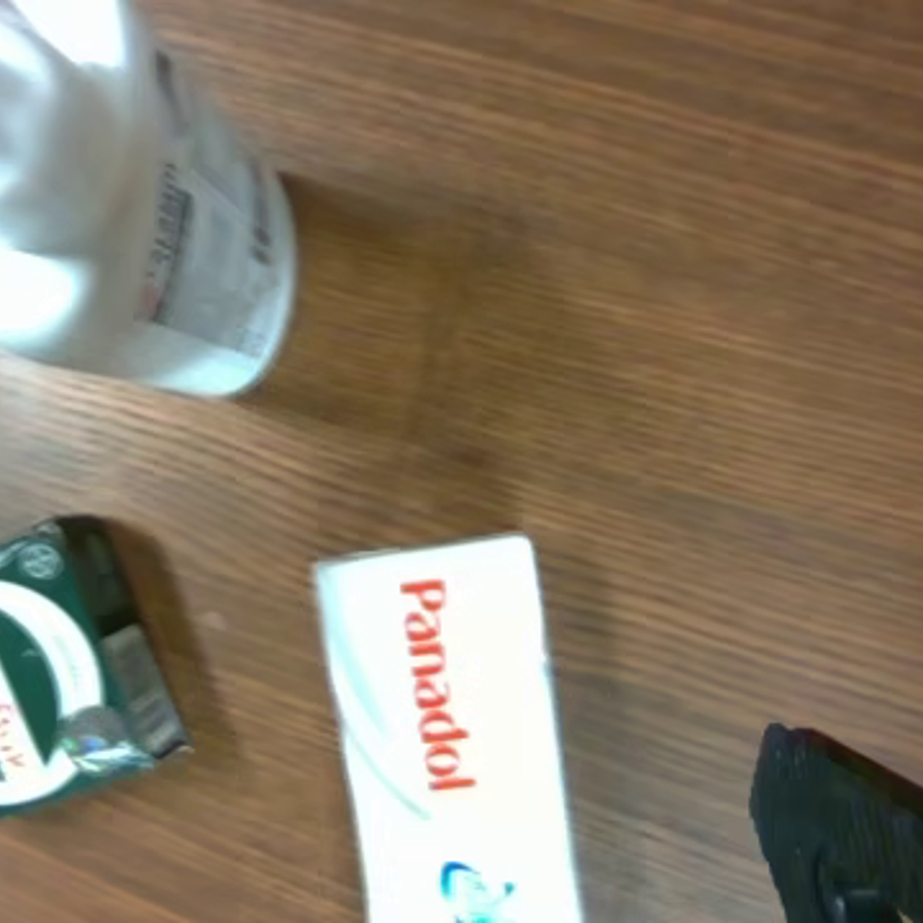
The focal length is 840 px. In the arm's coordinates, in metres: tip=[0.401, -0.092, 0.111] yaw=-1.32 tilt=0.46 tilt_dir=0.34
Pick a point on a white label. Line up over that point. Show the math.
White label: at (432, 614)
Going straight down, the gripper lands at: (412, 625)
Gap right in the picture ≈ 0.005 m
Gap up in the picture ≈ 0.003 m
Picture right, in the arm's axes = (cos(yaw), sin(yaw)) = (cos(-1.32), sin(-1.32)) = (0.248, -0.969)
Picture up, in the arm's axes = (-sin(yaw), cos(yaw)) = (0.969, 0.248)
Move = gap right × picture right + gap up × picture up = 0.005 × (0.248, -0.969) + 0.003 × (0.969, 0.248) = (0.004, -0.004) m
Target = tip + move = (0.401, -0.092) + (0.004, -0.004) = (0.405, -0.096) m
Distance to move = √(0.004² + (-0.004)²) = 0.006 m
Lined up already (within 0.02 m)? 0.006 < 0.02, so yes
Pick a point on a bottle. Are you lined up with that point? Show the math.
Bottle: at (3, 111)
Going straight down, the gripper lands at: (412, 625)
Gap right in the picture ≈ -0.050 m
Gap up in the picture ≈ 0.079 m
Picture right, in the arm's axes = (cos(yaw), sin(yaw)) = (cos(-1.32), sin(-1.32)) = (0.248, -0.969)
Picture up, in the arm's axes = (-sin(yaw), cos(yaw)) = (0.969, 0.248)
Move = gap right × picture right + gap up × picture up = -0.050 × (0.248, -0.969) + 0.079 × (0.969, 0.248) = (0.064, 0.068) m
Target = tip + move = (0.401, -0.092) + (0.064, 0.068) = (0.465, -0.024) m
Distance to move = √(0.064² + 0.068²) = 0.093 m
Lined up (within 0.02 m)? 0.093 ≥ 0.02, so no
